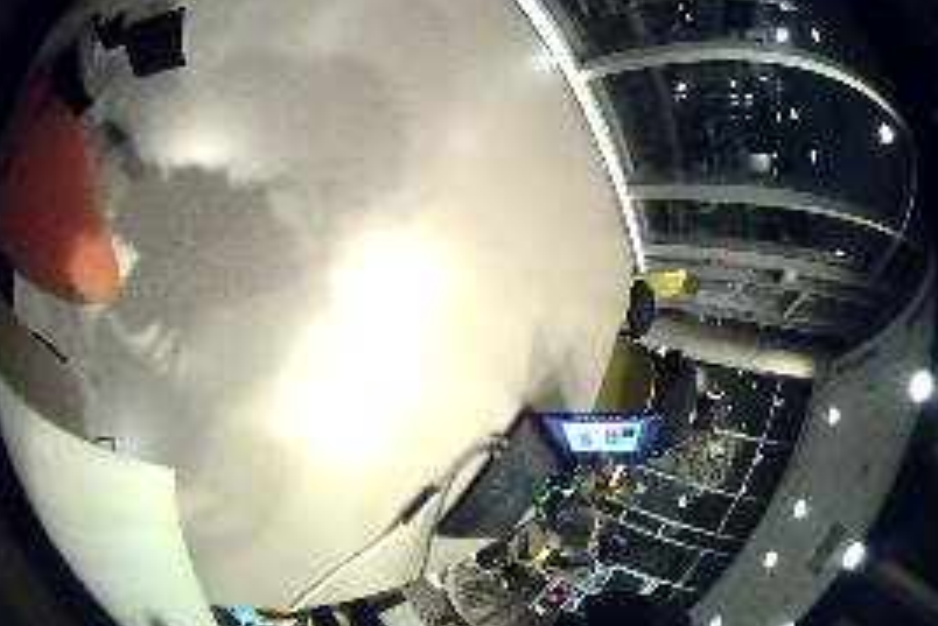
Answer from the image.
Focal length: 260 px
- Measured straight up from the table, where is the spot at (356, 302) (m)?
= 0.000
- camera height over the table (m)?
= 0.203
